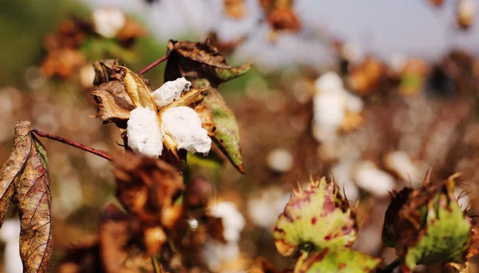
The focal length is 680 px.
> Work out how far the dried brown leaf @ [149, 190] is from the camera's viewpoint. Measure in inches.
12.7 inches
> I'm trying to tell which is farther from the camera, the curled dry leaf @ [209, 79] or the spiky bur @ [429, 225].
The curled dry leaf
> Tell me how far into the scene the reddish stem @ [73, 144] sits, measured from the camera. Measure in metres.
0.358 metres
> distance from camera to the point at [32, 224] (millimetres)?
364 millimetres
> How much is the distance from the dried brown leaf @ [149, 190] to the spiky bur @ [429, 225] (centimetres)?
13.4 centimetres
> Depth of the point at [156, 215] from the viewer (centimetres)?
33.1 centimetres
